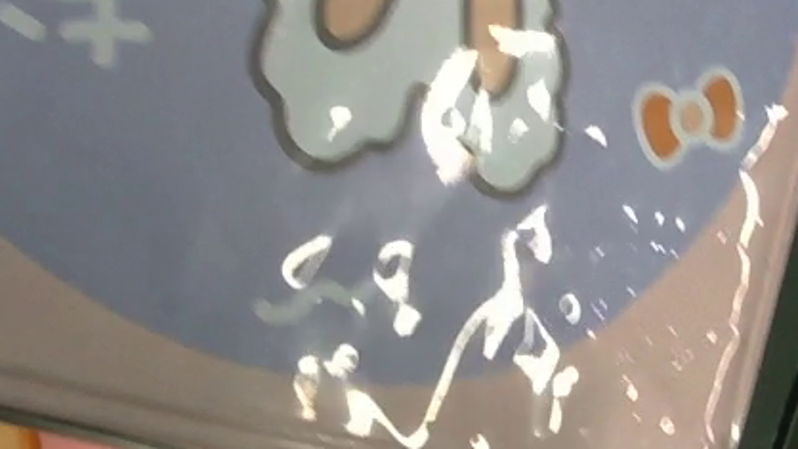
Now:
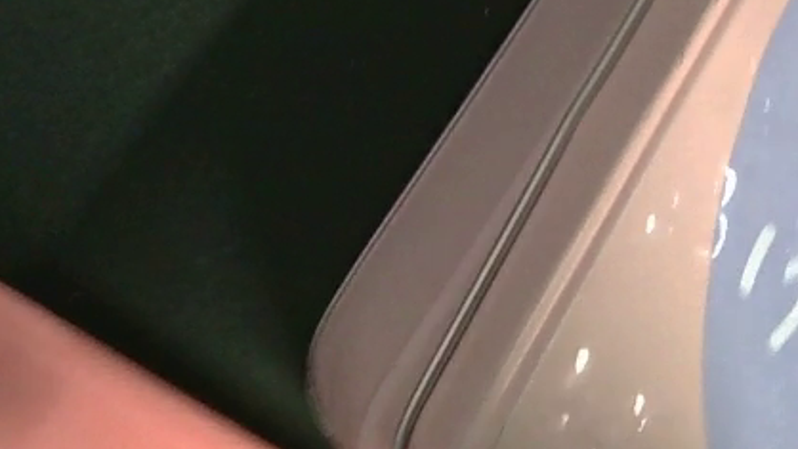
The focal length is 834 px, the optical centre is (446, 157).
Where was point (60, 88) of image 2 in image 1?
out of view
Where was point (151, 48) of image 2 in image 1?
out of view
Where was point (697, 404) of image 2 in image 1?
out of view
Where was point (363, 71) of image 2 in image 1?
out of view
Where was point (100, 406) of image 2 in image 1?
out of view
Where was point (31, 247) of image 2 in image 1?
out of view
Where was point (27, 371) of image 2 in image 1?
out of view
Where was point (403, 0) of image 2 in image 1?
out of view
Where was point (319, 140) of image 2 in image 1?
out of view
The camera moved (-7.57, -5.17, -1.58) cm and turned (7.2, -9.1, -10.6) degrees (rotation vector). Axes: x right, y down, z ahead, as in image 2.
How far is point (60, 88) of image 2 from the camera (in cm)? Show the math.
Same point in image 1: out of view, so can't triangulate
Depth ~ 13.7 cm
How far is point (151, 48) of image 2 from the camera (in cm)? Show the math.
Same point in image 1: out of view, so can't triangulate
Depth ~ 14.2 cm
